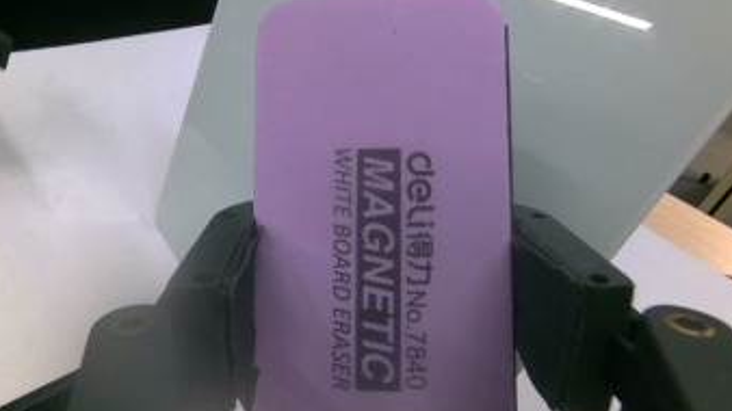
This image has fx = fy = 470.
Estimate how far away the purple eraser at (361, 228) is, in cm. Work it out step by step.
True span ≈ 4.4 cm
Edge pixels: (265, 228), (507, 228)
Span in the image = 507 - 265 = 242 px
Depth = focal length * true span / span in the image = 470 * 4.4 / 242 = 8.5 cm
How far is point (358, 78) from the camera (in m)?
0.088
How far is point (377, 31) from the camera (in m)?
0.088
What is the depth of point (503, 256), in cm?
8.4
